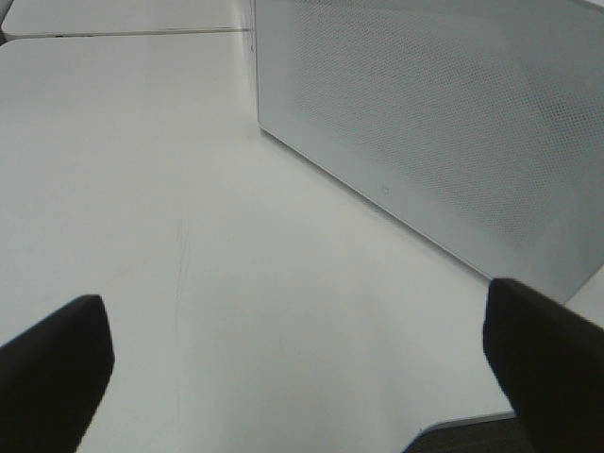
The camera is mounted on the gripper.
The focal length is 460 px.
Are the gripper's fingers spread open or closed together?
Open
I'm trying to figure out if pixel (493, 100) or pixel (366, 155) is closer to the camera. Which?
Pixel (493, 100) is nearer.
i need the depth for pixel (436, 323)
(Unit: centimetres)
Maybe 39.2 cm.
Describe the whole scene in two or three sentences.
A smooth, pale surface fills most of the view, with nothing lying on its open area. A grey upright panel with a fine dotted texture runs diagonally along the upper right. Two dark, blurry gripper fingers show at the lower left and lower right corners.
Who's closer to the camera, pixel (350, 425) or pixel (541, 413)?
Looks like pixel (541, 413).
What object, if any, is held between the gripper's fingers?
Nothing
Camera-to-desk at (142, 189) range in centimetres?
About 47.6 cm.
